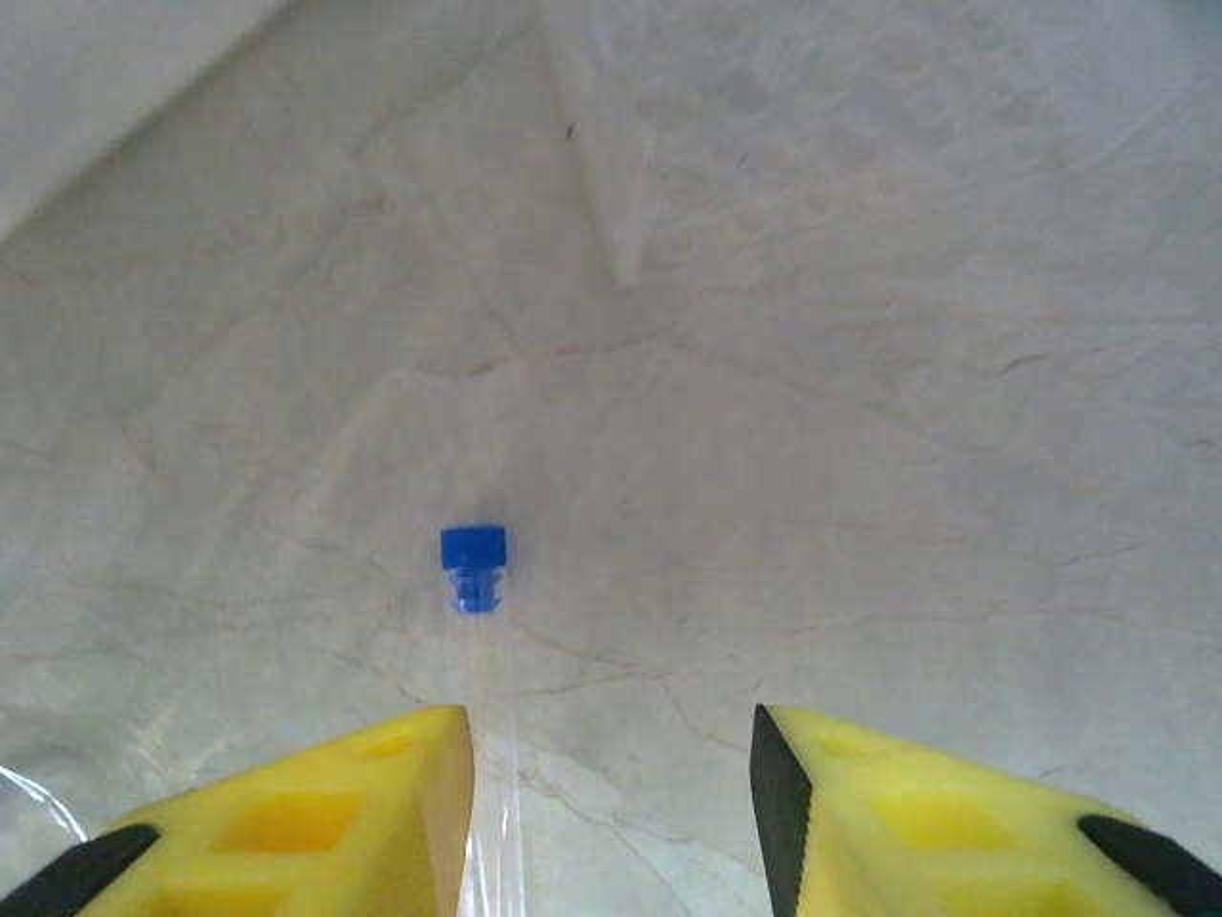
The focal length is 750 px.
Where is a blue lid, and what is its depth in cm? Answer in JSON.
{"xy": [468, 545], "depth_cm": 17.8}
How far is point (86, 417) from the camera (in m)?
0.192
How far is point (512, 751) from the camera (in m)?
0.181
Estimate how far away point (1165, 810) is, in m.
0.178
